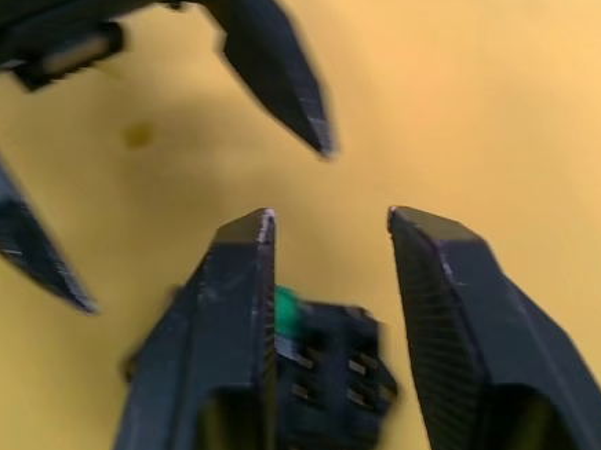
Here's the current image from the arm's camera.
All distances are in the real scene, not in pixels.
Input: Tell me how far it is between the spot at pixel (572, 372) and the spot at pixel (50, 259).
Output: 10.0 cm.
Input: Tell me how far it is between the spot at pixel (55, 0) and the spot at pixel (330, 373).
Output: 12.5 cm.
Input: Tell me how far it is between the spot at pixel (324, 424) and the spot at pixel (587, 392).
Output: 10.0 cm.
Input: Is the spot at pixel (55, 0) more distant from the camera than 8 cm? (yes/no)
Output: Yes.
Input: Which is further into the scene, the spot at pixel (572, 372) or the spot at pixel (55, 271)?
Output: The spot at pixel (55, 271).
